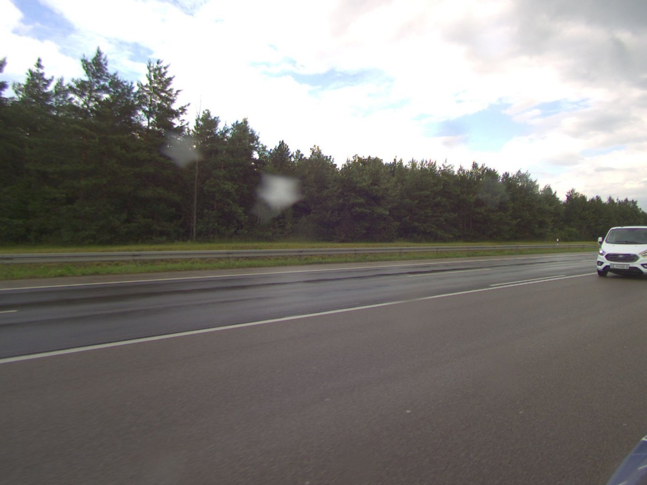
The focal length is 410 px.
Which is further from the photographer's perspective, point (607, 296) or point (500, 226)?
point (500, 226)

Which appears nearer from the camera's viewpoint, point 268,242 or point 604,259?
point 604,259

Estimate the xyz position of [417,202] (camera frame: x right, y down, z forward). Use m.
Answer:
(9.50, -3.84, 41.37)

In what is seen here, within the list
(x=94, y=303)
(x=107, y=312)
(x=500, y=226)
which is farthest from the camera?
(x=500, y=226)

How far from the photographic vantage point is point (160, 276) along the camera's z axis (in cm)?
1443

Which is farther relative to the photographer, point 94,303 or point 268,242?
point 268,242

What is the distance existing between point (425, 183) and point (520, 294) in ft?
108

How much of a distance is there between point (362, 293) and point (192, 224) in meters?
22.7

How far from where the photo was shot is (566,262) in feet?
77.6

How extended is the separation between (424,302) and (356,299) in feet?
5.06

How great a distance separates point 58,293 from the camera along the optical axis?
397 inches

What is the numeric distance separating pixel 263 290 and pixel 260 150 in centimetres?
2160

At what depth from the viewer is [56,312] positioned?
7.71m

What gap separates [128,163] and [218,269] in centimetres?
1151

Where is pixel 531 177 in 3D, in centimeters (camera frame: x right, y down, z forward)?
(2818, -850, 5527)

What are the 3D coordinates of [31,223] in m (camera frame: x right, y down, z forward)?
(-16.40, -1.04, 23.17)

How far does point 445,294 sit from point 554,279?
255 inches

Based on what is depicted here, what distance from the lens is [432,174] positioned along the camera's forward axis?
149ft

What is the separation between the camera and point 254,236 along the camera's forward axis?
3206 centimetres

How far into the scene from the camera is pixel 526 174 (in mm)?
56220

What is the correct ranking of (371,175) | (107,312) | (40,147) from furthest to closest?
(371,175), (40,147), (107,312)

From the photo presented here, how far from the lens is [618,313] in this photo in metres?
7.98

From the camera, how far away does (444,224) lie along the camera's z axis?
153ft
